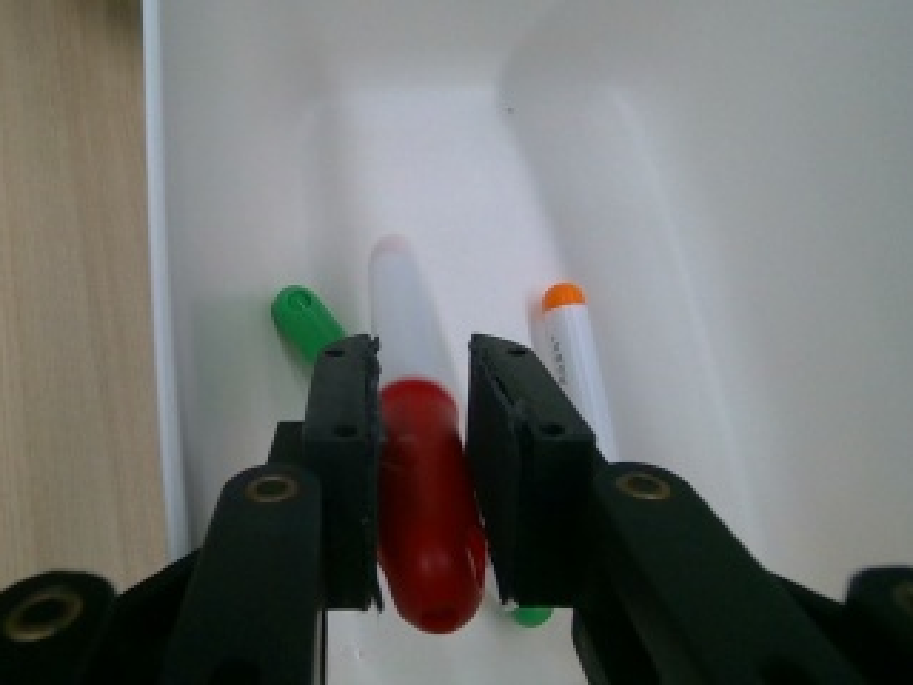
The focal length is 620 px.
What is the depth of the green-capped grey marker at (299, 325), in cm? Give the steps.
True span ~ 1.7 cm
Endpoints: (287, 338), (323, 302)
Span in pixels = sqrt((323 - 287)**2 + (338 - 302)**2) = 51 px
Distance = focal length * true span / span in pixels = 620 * 1.7 / 51 = 20.7 cm
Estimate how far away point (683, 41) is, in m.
0.220
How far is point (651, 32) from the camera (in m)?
0.225
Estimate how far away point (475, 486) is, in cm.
9.2
